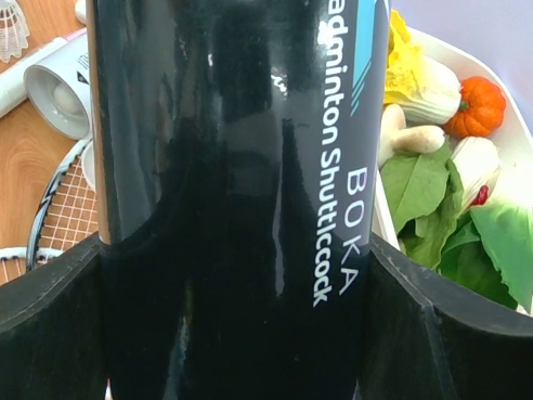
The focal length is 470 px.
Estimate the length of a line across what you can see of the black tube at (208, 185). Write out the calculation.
Physical size ≈ 5.8 cm
Endpoints: (99, 185), (373, 185)
Size in the image = 373 - 99 = 274 px
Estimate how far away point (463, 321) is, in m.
0.073
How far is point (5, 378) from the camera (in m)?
0.076
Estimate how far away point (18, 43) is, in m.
0.387
